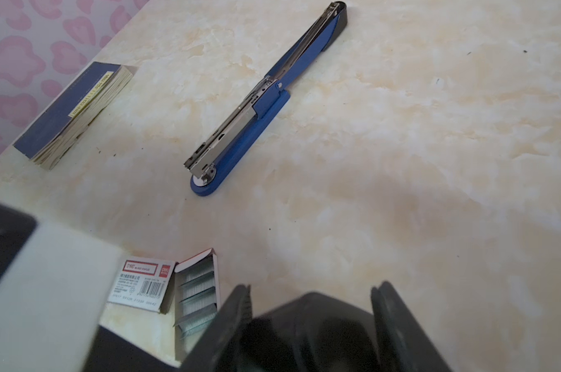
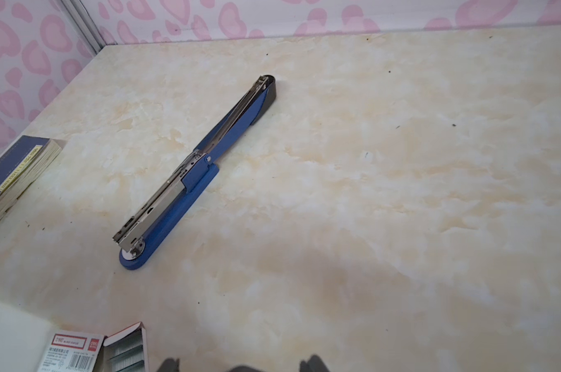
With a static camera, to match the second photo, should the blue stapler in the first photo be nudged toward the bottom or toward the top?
Toward the bottom
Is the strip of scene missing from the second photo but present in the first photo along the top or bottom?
Bottom
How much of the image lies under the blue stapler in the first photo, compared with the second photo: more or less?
More
